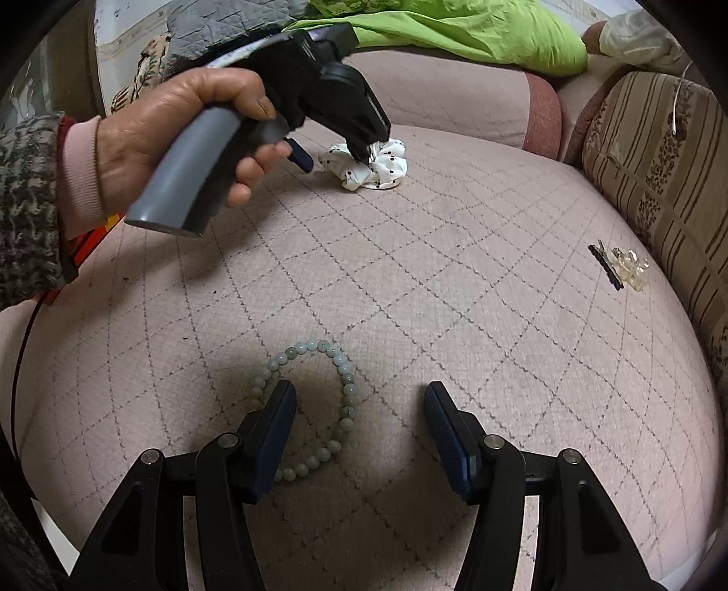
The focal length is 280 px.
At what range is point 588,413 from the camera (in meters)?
0.103

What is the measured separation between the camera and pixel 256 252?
18.5 centimetres

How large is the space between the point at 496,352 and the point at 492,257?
85mm

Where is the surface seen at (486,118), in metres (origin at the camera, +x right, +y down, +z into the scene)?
(0.256, -0.390, 0.416)

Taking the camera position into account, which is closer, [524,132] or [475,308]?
[475,308]

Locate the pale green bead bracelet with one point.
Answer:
(315, 409)

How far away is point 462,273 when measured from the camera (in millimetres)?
174

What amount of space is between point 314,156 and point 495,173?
0.748 feet

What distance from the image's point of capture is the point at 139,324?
138 millimetres

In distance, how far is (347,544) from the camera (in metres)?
0.080

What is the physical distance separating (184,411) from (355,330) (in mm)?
97

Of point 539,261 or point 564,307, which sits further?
point 539,261

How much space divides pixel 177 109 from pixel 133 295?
0.136 metres

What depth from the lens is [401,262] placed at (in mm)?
179

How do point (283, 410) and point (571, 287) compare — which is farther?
point (571, 287)

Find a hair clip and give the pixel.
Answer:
[619,266]

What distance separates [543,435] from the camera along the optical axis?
10.1 cm

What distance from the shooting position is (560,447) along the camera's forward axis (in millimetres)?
95

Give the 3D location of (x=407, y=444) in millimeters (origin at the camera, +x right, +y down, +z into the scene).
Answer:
(20, 55, 107)
